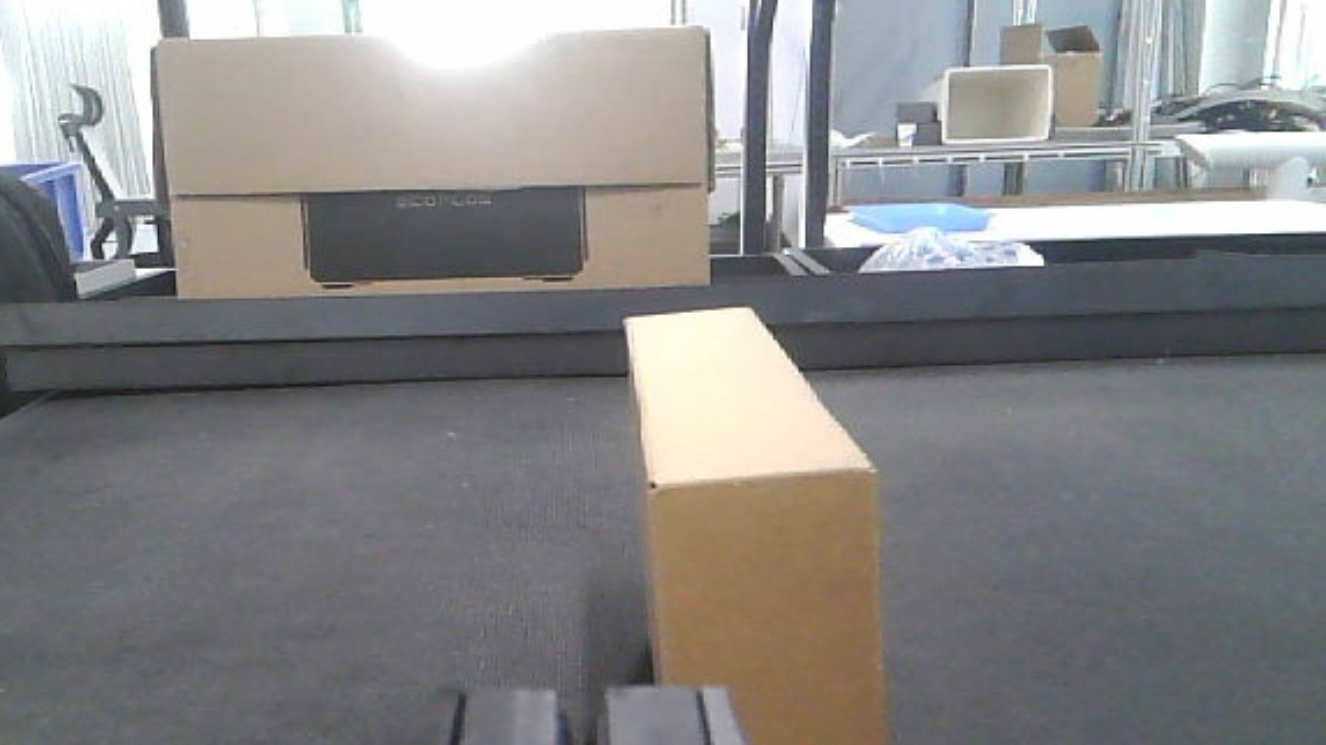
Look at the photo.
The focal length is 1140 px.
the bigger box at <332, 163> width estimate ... 19 centimeters
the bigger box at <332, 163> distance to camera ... 101 centimeters
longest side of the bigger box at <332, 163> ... 48 centimeters
